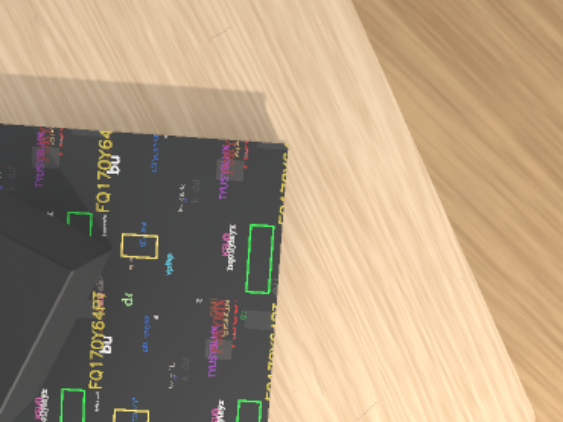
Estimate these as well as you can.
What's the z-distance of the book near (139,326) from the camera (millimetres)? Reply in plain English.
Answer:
I'd say 299 millimeters.
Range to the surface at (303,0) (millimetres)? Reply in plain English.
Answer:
It's roughly 305 millimeters from the lens.
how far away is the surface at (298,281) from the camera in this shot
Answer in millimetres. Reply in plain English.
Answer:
Depth: 312 millimeters.
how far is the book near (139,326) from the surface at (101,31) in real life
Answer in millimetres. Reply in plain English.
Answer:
roughly 129 millimeters
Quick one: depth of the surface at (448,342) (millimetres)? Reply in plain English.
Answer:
The depth is 317 millimeters.
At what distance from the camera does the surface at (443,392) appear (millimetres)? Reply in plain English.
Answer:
Looks like 318 millimeters.
